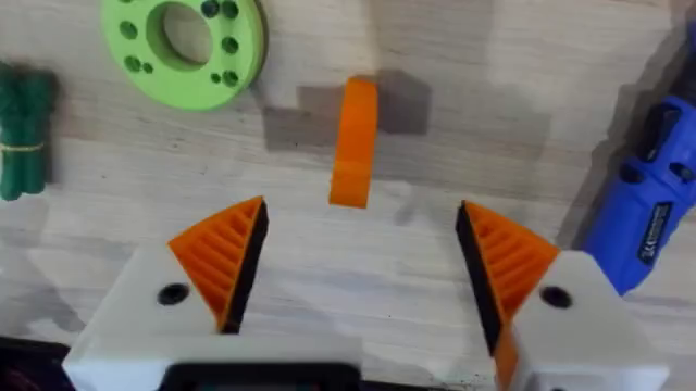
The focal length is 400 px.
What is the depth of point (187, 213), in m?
0.32
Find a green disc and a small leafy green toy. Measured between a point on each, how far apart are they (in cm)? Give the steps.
Green disc: at (191, 86), depth: about 24.0 cm
Small leafy green toy: at (27, 87), depth: about 25.1 cm
Difference in the image plane: about 10.8 cm
Depth difference = 25.1 - 24.0 = 1.1 cm
Distance = sqrt(difference in the image plane^2 + depth difference^2) = sqrt(10.8^2 + 1.1^2) = 10.9 cm
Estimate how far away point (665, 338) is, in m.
0.37
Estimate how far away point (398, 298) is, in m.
0.36
